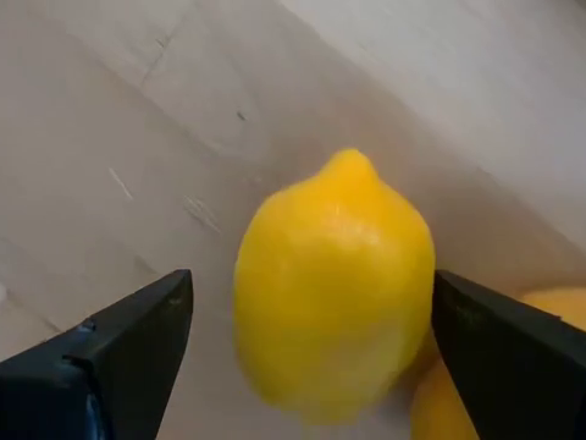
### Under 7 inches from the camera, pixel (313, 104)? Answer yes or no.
Yes.

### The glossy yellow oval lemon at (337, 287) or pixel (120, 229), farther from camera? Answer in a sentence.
Seen from the camera, of the glossy yellow oval lemon at (337, 287) and pixel (120, 229) the further one is pixel (120, 229).

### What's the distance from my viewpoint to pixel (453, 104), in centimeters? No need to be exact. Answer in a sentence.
From the lens, pixel (453, 104) is about 11 centimeters away.

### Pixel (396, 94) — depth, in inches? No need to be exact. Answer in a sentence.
The estimated depth of pixel (396, 94) from the camera is 4 inches.

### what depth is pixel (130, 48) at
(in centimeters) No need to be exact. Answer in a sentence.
The z-distance from the camera to pixel (130, 48) is 12 centimeters.

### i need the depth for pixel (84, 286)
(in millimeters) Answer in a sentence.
The depth of pixel (84, 286) is 140 millimeters.

